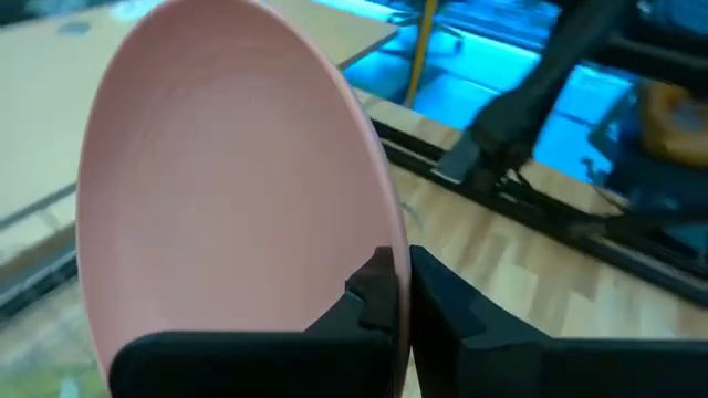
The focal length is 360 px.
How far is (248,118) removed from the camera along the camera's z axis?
146 mm

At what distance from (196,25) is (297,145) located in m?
0.062

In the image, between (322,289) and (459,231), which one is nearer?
(322,289)

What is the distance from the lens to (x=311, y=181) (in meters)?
0.134

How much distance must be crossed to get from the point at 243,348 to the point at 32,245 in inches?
23.58

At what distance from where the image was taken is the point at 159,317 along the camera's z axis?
169mm

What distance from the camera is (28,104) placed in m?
0.672

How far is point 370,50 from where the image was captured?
1061 millimetres

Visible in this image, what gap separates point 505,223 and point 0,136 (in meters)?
0.862

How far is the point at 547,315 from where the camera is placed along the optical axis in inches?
18.61

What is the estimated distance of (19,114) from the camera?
25.54 inches

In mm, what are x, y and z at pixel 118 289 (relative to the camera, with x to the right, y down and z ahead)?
(-117, 43, 175)

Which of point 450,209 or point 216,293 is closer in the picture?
point 216,293

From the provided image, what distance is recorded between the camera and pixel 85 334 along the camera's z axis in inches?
15.42

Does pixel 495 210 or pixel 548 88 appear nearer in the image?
pixel 548 88

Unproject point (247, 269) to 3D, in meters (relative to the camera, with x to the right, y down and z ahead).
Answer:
(-0.048, 0.029, 0.157)

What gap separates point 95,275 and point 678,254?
0.732 m

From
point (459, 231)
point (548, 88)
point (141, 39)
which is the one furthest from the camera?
point (459, 231)

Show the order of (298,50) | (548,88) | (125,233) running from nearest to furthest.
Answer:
(298,50), (125,233), (548,88)

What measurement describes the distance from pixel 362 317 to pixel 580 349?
36 mm

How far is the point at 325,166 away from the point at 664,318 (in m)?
0.589

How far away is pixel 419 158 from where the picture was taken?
679mm

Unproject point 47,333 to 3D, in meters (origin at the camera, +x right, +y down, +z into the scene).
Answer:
(-0.341, 0.143, 0.389)
